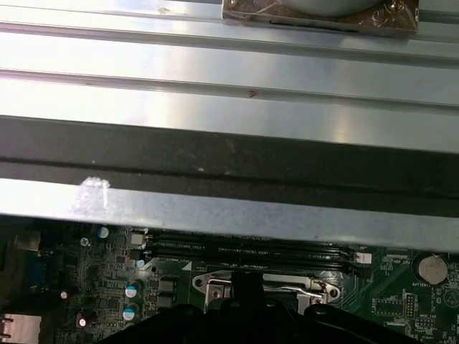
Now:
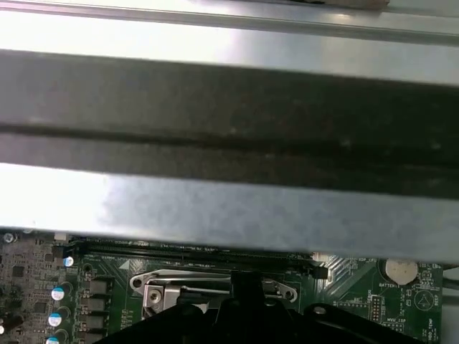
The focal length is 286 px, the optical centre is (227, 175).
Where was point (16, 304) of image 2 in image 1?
[91, 301]
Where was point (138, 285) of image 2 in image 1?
[200, 284]
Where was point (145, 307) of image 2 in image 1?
[207, 303]
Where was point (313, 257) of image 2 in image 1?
[357, 259]
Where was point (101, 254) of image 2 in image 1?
[166, 257]
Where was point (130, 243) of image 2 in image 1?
[190, 246]
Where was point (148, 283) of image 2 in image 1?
[210, 282]
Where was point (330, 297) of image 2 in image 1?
[370, 295]
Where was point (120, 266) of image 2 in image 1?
[183, 268]
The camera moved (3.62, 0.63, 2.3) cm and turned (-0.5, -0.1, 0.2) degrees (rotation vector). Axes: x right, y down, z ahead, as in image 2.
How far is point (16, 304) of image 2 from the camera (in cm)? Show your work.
In image 1: (91, 301)
Lens distortion: small
Corrected for the turn = (91, 301) rotated by (0.5, 0.1, -0.2) degrees = (93, 298)
Disparity in x = 93 − 16 = 77 px
Pixels from centre = 93 − 227 = -134 px
Depth = (focal length × move right − pixels from centre × move ahead) / disparity = (286 × 3.62 − (-134) × 2.3) / 77 = (1035.32 − (-308.2)) / 77 = 1343.52 / 77 = 17.4 cm
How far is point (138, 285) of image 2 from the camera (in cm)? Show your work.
In image 1: (200, 284)
Lens distortion: small
Corrected for the turn = (200, 284) rotated by (0.5, 0.1, -0.2) degrees = (201, 281)
Disparity in x = 201 − 138 = 63 px
Pixels from centre = 201 − 227 = -26 px
Depth = (focal length × move right − pixels from centre × move ahead) / disparity = (286 × 3.62 − (-26) × 2.3) / 63 = (1035.32 − (-59.8)) / 63 = 1095.12 / 63 = 17.4 cm
